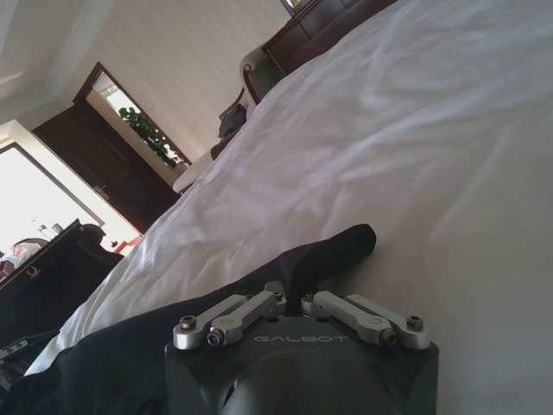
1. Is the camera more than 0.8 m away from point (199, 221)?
No
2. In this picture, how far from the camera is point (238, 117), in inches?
Approx. 134.6 in
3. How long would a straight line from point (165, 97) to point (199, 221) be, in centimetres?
Approx. 401.9 cm
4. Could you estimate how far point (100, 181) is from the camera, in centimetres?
Approx. 460.8 cm
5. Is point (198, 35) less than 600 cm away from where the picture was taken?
Yes
